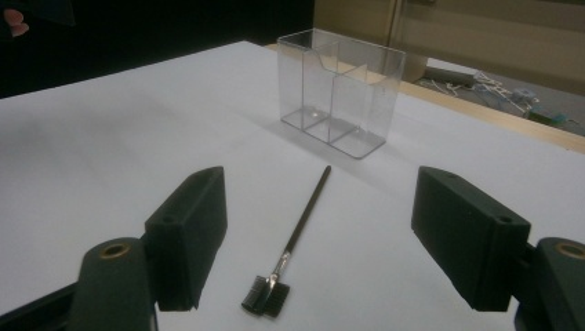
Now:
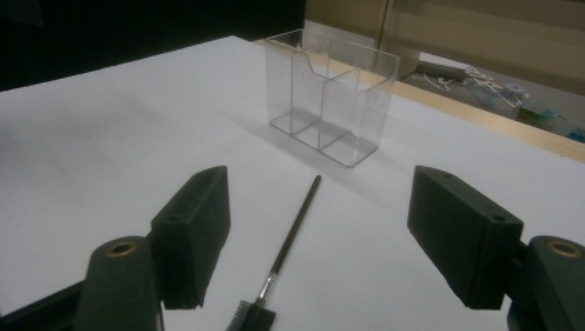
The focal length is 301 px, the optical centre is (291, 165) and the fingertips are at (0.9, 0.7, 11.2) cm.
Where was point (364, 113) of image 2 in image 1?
[372, 107]
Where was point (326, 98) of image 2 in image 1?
[335, 94]
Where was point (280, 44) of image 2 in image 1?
[292, 45]
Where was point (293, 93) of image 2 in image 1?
[304, 91]
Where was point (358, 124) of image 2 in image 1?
[366, 119]
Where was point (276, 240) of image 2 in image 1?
[288, 223]
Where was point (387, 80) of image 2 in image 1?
[394, 73]
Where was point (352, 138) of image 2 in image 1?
[361, 133]
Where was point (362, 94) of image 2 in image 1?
[370, 87]
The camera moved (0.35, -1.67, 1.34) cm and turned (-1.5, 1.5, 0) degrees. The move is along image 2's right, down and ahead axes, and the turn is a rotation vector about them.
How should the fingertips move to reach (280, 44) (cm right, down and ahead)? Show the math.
Same point in image 1: (292, 45)
Lens distortion: small
Without the rotation = (292, 45) rotated by (1.5, -1.5, 0) degrees = (284, 36)
Parallax in y = 36 − 44 = -8 px, too small to triangulate
Depth by eye ≈ 32.6 cm
Right of the camera = (x − centre x) × depth ÷ focal length = (280 − 291) × 32.6 ÷ 301 = -1.2 cm
Down from the camera = (y − centre y) × depth ÷ focal length = (44 − 165) × 32.6 ÷ 301 = -13.1 cm
From the fingertips = (right, down, depth) − fingertips = (-1.2, -13.1, 32.6) − (0.9, 0.7, 11.2) = (-2.1, -13.8, 21.4) cm
Between the fingers? no
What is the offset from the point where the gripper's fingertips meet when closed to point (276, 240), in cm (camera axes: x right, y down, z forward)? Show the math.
Same point in image 1: (288, 223)
Lens distortion: small
Without the rotation = (288, 223) rotated by (1.5, -1.5, 0) degrees = (280, 215)
Parallax in y = 215 − 240 = -25 px
Pixels from centre = 215 − 165 = 50 px
Depth = (focal length × move down − pixels from centre × move ahead) ÷ parallax = (301 × (-1.67) − 50 × 1.34) ÷ (-25) = (-502.67 − 67) ÷ (-25) = -569.67 ÷ (-25) = 22.8 cm
Right of the camera = (x − centre x) × depth ÷ focal length = (276 − 291) × 22.8 ÷ 301 = -1.1 cm
Down from the camera = (y − centre y) × depth ÷ focal length = (240 − 165) × 22.8 ÷ 301 = 5.7 cm
From the fingertips = (right, down, depth) − fingertips = (-1.1, 5.7, 22.8) − (0.9, 0.7, 11.2) = (-2.0, 5.0, 11.6) cm
Between the fingers? no
